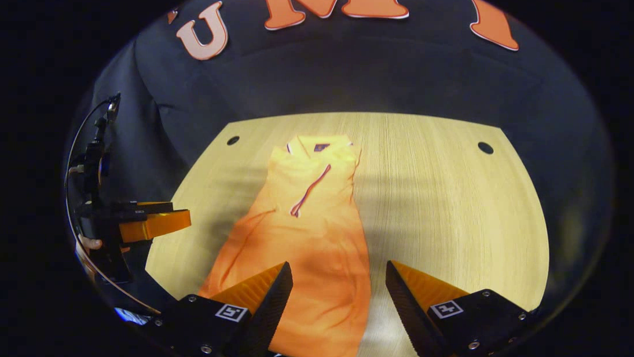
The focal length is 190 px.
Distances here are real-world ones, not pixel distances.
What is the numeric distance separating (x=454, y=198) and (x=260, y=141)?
2.003ft

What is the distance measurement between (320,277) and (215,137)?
3.000ft

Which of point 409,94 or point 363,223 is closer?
point 363,223

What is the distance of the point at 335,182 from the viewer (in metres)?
0.415

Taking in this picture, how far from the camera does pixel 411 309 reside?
0.068 m

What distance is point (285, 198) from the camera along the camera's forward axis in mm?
412

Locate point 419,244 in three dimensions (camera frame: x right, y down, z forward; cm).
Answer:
(18.5, 13.5, 28.2)

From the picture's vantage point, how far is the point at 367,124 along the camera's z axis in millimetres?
558

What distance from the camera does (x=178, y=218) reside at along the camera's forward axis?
242 mm

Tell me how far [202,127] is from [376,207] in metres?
0.884

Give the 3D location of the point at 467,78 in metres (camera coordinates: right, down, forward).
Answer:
(0.408, -0.333, 0.314)

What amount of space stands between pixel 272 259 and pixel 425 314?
0.303 metres

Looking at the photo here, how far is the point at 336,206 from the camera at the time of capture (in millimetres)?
373

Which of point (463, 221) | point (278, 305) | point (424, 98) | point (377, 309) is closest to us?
point (278, 305)

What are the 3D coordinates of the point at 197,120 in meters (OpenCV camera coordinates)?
(-0.584, -0.322, 0.727)

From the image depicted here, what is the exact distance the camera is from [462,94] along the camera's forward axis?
376mm

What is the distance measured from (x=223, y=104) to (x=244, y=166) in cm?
38.7

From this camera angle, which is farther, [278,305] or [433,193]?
[433,193]

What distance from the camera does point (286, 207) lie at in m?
0.393

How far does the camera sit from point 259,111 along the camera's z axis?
0.699 m

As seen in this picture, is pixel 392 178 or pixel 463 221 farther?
pixel 392 178

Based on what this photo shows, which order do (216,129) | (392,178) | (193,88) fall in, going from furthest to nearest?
(216,129) > (193,88) > (392,178)

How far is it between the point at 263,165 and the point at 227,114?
442mm
